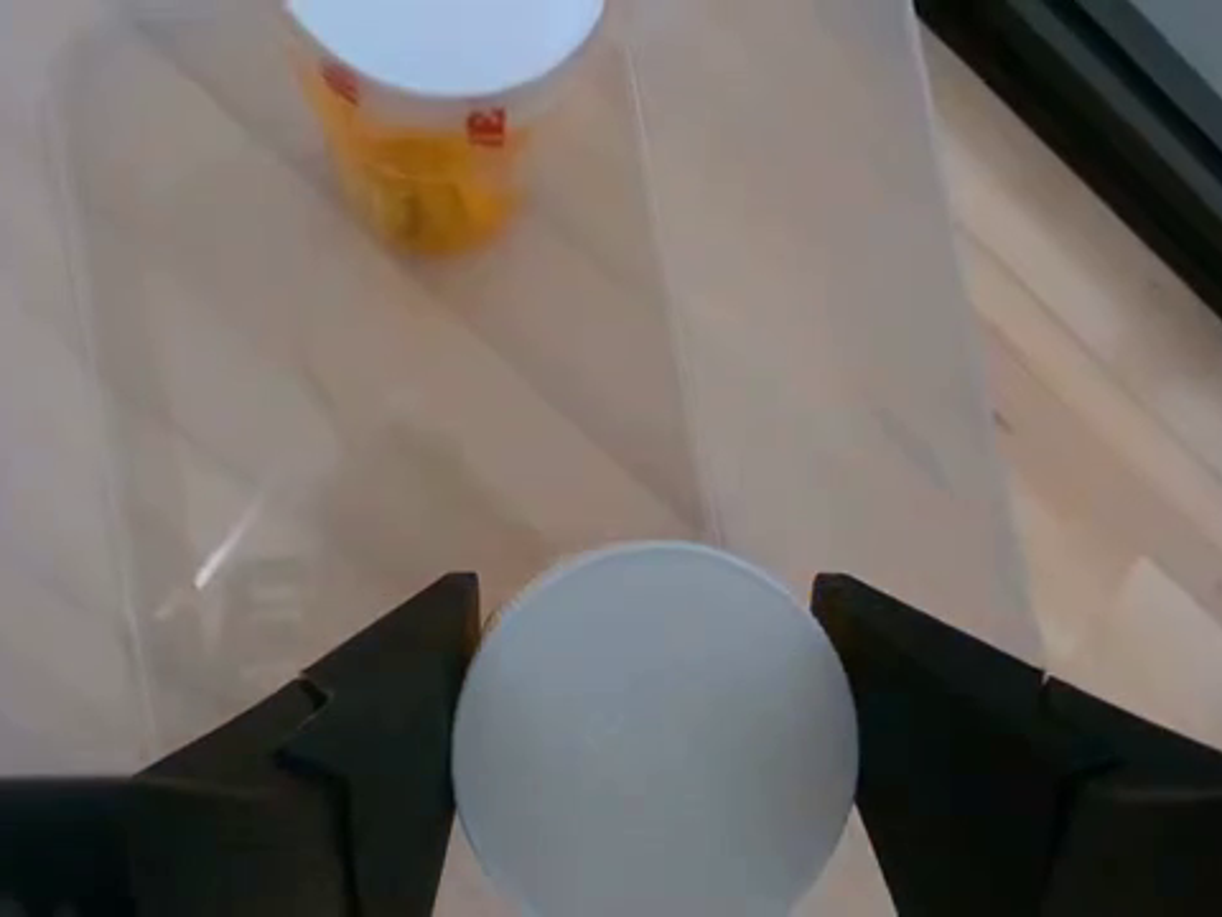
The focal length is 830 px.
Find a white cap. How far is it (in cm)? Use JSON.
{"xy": [444, 49], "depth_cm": 10.4}
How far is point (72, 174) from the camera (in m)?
0.163
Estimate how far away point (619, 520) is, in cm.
18.3
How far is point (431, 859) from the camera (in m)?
0.083
